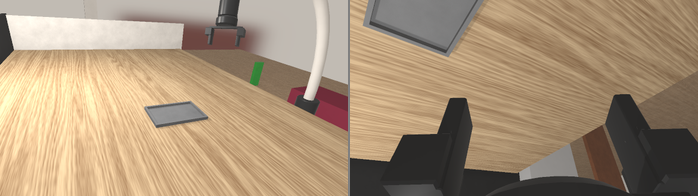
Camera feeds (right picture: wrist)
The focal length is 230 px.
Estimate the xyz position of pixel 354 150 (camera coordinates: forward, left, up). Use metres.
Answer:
(0.660, 0.489, -0.153)

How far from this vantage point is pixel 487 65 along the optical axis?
44.5 cm

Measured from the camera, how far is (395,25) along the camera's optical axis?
34.5 cm

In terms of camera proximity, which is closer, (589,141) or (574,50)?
(574,50)

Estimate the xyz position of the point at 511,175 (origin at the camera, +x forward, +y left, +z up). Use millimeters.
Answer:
(1001, 56, -339)

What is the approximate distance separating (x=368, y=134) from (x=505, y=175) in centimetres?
55.8

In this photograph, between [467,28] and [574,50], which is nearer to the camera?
[467,28]

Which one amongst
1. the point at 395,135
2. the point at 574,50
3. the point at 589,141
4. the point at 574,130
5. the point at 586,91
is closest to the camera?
the point at 574,50

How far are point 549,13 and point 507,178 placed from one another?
2.585 feet

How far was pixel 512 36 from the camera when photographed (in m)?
0.40

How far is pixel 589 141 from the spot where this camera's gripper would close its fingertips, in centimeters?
220.4

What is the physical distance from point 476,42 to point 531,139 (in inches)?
17.08

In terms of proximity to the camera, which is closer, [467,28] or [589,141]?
[467,28]

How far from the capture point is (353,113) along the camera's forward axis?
0.52 metres

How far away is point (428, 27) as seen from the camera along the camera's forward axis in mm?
355

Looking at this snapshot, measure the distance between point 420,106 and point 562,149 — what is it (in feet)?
6.57

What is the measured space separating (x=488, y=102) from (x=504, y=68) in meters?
0.12

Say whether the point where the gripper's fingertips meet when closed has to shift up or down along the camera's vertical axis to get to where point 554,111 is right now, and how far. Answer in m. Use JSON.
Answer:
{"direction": "down", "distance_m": 0.030}

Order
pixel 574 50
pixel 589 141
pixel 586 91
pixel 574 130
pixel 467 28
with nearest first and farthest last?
pixel 467 28
pixel 574 50
pixel 586 91
pixel 574 130
pixel 589 141

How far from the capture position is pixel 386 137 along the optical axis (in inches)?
24.40

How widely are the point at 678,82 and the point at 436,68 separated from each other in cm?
228.6

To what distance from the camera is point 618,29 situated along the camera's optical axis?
412 millimetres

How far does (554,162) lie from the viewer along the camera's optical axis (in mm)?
2184

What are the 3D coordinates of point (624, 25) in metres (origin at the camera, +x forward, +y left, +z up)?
(0.406, -0.178, 0.129)

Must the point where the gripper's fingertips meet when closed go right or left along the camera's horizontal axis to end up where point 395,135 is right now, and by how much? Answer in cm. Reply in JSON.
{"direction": "left", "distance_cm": 35.7}

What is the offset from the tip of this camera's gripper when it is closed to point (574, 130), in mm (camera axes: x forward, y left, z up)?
(613, -152, -99)

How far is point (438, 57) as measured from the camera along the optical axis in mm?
412
